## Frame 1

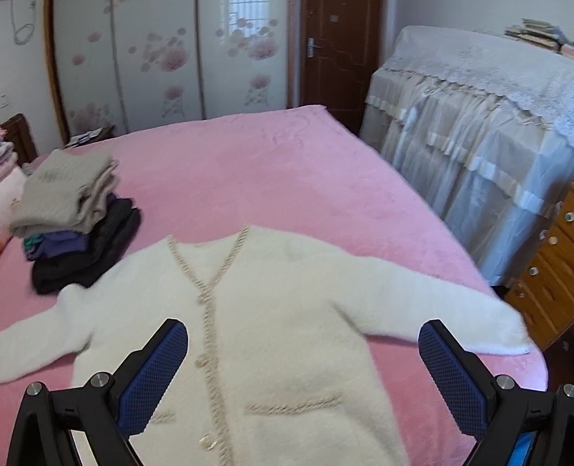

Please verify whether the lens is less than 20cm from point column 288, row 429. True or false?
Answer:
false
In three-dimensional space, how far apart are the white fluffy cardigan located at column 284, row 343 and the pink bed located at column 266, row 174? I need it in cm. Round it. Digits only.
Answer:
60
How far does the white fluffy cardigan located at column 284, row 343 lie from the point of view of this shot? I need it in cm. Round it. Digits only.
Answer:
43
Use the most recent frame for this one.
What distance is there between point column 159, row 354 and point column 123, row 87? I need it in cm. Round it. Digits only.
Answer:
251
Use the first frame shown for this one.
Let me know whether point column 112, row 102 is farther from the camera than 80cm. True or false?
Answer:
true
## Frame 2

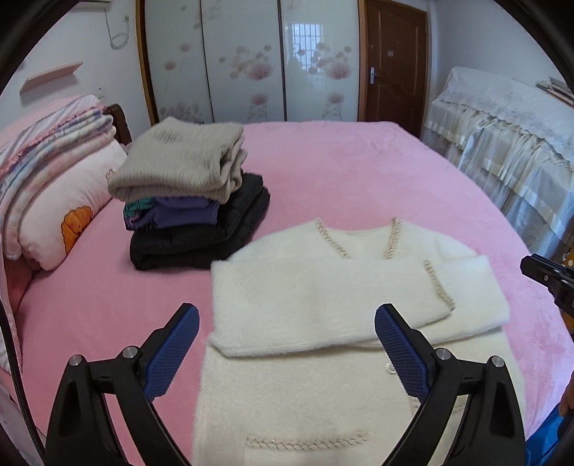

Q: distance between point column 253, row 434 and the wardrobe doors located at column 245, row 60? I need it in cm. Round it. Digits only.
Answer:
242
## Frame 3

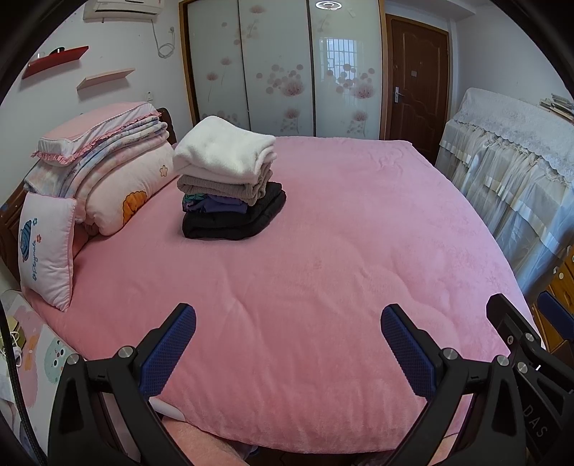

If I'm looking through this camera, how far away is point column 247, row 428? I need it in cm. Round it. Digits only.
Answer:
29
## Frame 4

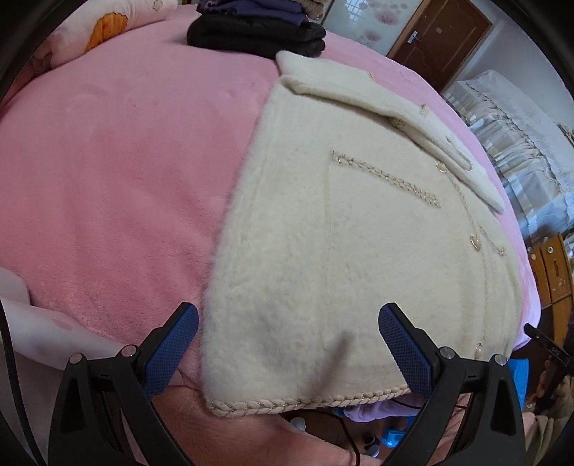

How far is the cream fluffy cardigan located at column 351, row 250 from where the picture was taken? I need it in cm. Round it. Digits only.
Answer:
16
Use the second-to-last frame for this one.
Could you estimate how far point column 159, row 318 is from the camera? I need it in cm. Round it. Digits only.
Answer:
48
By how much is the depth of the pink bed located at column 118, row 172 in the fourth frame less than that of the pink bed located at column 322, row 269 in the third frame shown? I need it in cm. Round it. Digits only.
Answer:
45
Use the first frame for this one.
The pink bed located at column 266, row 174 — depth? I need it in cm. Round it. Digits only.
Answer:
90
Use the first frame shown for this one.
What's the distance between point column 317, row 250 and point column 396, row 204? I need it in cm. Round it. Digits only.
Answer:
31
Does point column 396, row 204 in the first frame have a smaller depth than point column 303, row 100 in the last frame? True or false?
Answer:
false
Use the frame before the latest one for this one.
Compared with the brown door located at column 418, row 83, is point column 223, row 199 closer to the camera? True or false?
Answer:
true
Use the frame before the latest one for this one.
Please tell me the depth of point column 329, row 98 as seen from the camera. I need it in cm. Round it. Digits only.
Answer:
194
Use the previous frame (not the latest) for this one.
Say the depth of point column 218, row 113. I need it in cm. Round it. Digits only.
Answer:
230
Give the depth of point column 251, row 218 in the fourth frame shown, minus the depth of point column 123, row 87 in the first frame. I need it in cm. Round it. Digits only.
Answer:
-164
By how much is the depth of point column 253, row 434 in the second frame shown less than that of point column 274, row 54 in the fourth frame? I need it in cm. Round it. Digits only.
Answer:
14
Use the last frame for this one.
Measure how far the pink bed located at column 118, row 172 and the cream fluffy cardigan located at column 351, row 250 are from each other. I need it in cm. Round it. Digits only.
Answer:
20
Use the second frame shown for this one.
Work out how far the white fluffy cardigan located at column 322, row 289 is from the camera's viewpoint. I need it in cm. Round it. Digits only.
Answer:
36
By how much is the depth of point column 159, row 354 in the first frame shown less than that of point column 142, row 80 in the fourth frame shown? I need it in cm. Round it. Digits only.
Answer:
12
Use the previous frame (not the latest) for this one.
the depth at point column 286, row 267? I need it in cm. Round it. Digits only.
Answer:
59
